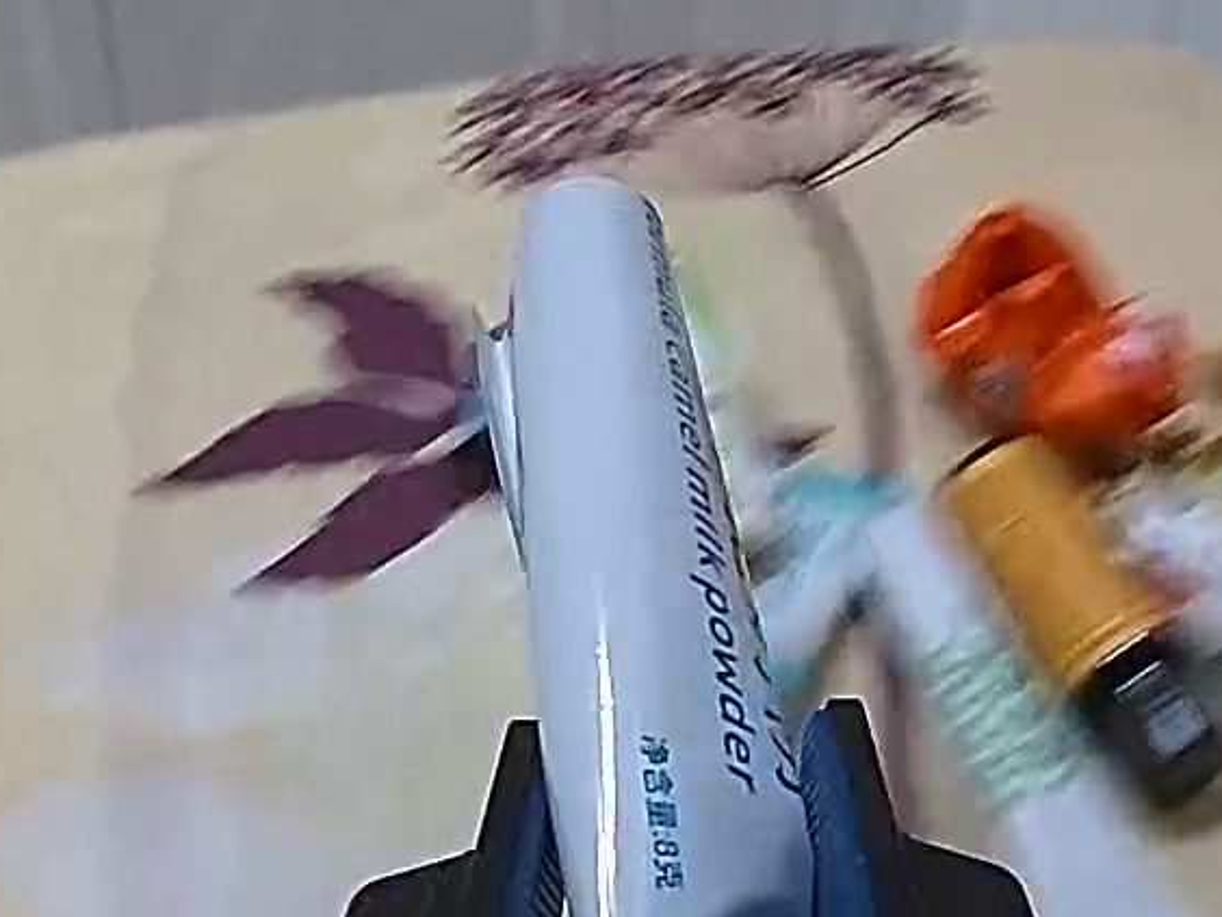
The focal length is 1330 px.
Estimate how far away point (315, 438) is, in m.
0.279
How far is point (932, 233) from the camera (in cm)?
34.5
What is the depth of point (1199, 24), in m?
0.913
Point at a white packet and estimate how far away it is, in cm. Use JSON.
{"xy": [668, 753], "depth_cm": 10.5}
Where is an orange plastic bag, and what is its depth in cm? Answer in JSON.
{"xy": [1017, 332], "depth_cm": 26.1}
